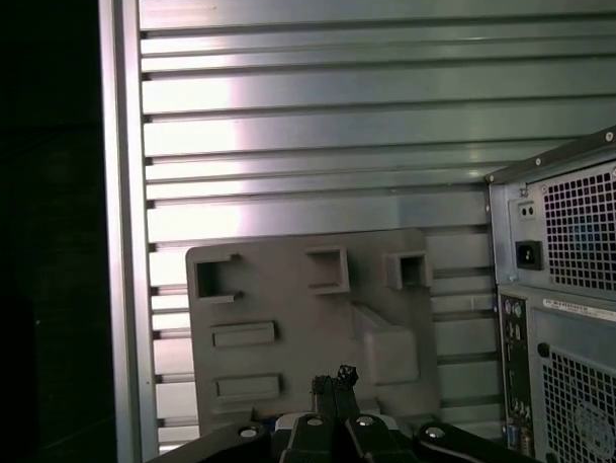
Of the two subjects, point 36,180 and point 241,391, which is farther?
point 36,180

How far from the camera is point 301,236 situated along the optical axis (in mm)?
367

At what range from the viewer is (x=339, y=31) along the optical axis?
0.379 metres

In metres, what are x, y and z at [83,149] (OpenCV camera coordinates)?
(-0.672, -0.245, 1.190)

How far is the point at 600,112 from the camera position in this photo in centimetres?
38.3

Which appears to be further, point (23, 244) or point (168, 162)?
point (23, 244)

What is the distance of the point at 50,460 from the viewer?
114.5 cm

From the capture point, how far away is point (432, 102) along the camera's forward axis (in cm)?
37.9

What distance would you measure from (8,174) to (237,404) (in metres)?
1.221

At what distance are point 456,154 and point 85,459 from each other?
1.335 metres

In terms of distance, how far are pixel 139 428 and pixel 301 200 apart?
0.256 metres

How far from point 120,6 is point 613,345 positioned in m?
0.473

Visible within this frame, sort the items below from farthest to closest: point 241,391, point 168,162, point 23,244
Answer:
point 23,244 > point 168,162 > point 241,391

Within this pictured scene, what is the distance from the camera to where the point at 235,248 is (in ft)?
1.191

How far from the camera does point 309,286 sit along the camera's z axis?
355 millimetres

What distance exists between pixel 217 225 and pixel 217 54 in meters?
0.161

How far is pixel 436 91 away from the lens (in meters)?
0.379

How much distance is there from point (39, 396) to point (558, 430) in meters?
1.346

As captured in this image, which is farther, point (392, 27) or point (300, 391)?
point (392, 27)

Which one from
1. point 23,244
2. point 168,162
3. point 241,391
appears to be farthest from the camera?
point 23,244

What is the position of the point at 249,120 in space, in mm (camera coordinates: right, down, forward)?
(-55, -104, 373)

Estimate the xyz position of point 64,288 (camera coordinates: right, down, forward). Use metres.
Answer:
(-0.724, 0.168, 1.175)

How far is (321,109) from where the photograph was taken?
37.5 cm
